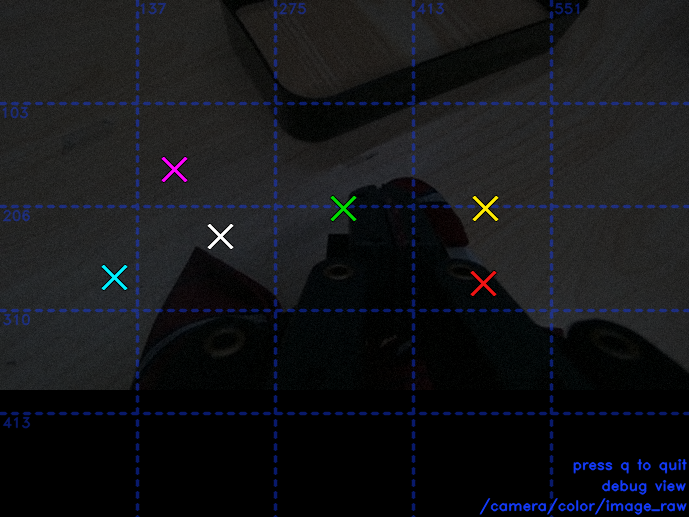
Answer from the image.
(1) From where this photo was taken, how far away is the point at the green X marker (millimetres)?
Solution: The range from the camera to the point at the green X marker is 158 mm.
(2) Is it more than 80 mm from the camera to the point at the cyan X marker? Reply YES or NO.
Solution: YES
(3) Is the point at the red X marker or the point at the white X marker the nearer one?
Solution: Depth-wise, of the point at the red X marker and the point at the white X marker, the nearer is the point at the red X marker.
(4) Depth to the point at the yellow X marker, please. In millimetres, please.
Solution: The point at the yellow X marker sits 167 mm from the camera.
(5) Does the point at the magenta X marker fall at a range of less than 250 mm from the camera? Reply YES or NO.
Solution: YES
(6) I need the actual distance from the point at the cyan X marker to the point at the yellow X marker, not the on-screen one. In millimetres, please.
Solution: Measured in 3D, the distance from the point at the cyan X marker to the point at the yellow X marker is 160 mm.
